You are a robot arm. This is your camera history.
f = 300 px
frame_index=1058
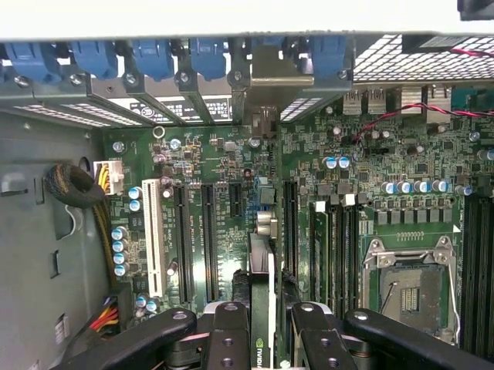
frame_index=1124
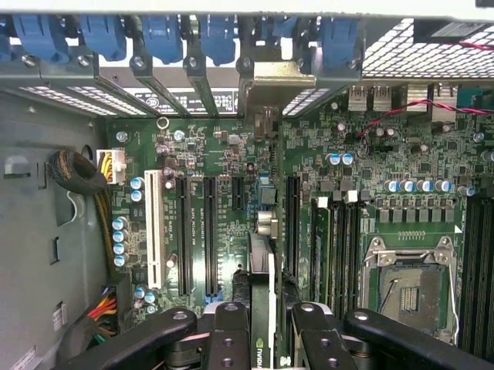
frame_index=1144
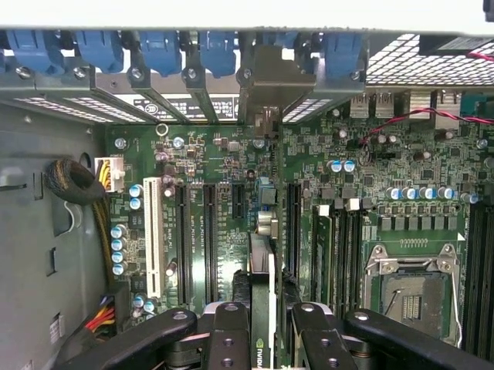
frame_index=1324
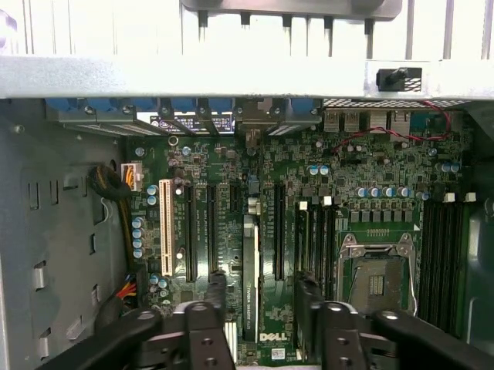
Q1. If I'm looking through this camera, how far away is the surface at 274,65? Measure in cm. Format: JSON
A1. {"value_cm": 12.4}

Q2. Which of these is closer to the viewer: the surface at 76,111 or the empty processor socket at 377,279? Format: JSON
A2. {"value": "surface at 76,111"}

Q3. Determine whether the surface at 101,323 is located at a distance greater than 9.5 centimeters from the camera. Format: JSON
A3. {"value": true}

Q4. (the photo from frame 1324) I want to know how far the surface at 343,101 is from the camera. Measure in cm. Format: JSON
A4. {"value_cm": 22.1}

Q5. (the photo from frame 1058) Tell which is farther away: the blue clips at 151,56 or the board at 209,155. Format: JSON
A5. {"value": "board"}

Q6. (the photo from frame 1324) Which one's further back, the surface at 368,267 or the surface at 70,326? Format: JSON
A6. {"value": "surface at 368,267"}

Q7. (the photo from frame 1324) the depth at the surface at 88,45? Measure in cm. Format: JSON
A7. {"value_cm": 27.9}

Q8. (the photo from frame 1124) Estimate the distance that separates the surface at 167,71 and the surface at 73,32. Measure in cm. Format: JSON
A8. {"value_cm": 3.5}

